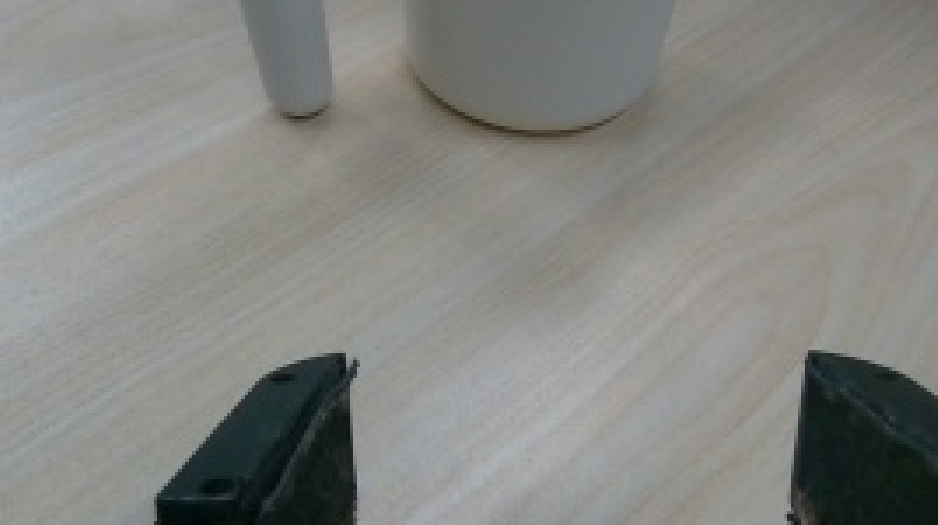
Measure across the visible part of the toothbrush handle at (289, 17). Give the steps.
Actual span ≈ 1.7 cm
Opposite edges: (250, 26), (322, 11)
Apparent span = √((322 - 250)² + (26 - 11)²) = 74 px
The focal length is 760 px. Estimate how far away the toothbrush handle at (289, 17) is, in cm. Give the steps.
Distance = focal length × actual span / apparent span = 760 × 1.7 / 74 = 17.5 cm
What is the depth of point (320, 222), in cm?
17.6
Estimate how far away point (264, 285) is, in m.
0.164
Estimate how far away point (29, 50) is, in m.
0.205
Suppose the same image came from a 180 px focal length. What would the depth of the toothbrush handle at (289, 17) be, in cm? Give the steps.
Distance = focal length × actual span / apparent span = 180 × 1.7 / 74 = 4.1 cm
